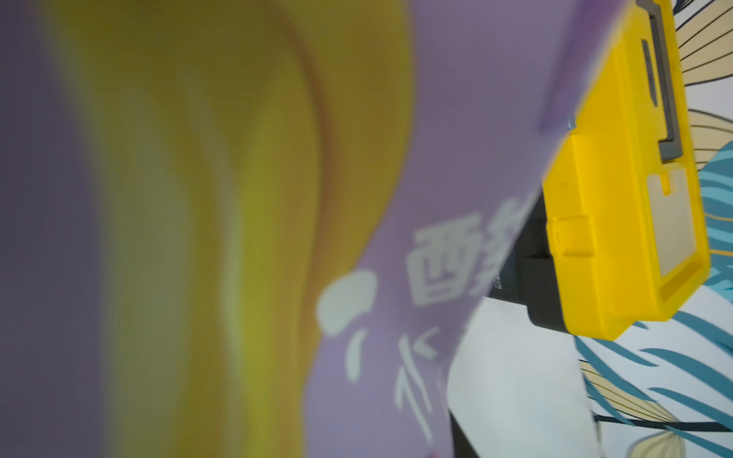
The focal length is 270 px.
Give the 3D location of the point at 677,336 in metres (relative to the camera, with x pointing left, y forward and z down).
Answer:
(-0.443, 0.395, 0.143)

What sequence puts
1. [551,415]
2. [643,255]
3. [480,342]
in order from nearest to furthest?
[643,255], [480,342], [551,415]

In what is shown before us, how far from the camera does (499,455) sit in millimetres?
365

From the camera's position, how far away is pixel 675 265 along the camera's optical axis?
0.212 m

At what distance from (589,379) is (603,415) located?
6.5cm

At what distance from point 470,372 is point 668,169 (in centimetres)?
27.2

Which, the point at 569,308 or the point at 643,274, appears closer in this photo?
the point at 643,274

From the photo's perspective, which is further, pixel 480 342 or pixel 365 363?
pixel 480 342

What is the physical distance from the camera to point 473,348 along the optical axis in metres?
0.353

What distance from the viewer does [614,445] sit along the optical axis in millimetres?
506

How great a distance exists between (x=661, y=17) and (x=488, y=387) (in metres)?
0.401

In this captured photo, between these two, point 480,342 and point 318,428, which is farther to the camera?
point 480,342

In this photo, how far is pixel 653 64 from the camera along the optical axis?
21.8cm

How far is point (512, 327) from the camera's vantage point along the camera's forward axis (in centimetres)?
39.6

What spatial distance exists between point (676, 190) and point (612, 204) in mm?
93

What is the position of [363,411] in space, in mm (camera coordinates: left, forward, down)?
(1, 83, 52)

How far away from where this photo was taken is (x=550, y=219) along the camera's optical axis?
0.698 ft

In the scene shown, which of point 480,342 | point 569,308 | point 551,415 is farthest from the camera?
point 551,415

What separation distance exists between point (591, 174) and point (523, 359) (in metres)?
0.309

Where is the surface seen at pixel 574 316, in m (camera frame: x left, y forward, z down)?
(-0.160, 0.212, 0.063)

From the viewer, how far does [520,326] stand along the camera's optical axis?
40.5cm

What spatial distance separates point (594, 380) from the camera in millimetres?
502

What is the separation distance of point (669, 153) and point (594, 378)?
448mm
